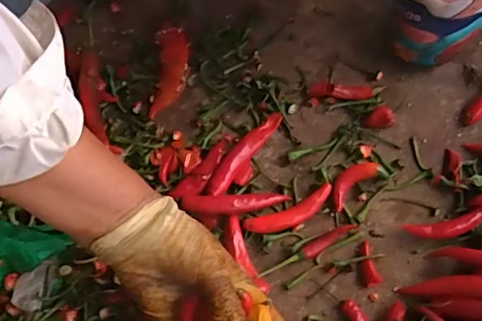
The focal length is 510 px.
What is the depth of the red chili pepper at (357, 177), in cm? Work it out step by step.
Endpoints: (379, 164), (334, 209)
Physical size ≈ 6.4 cm
Apparent size = √((379 − 334)² + (209 − 164)²) = 64 px
Distance from the camera = focal length × physical size ÷ apparent size = 510 × 6.4 ÷ 64 = 51.0 cm
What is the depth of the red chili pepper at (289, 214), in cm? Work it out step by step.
Endpoints: (244, 228), (332, 188)
Physical size ≈ 9.5 cm
Apparent size = √((332 − 244)² + (228 − 188)²) = 97 px
Distance from the camera = focal length × physical size ÷ apparent size = 510 × 9.5 ÷ 97 = 49.9 cm
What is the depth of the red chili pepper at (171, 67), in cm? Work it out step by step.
Endpoints: (169, 26), (161, 112)
Physical size ≈ 9.3 cm
Apparent size = √((169 − 161)² + (112 − 26)²) = 86 px
Distance from the camera = focal length × physical size ÷ apparent size = 510 × 9.3 ÷ 86 = 55.2 cm
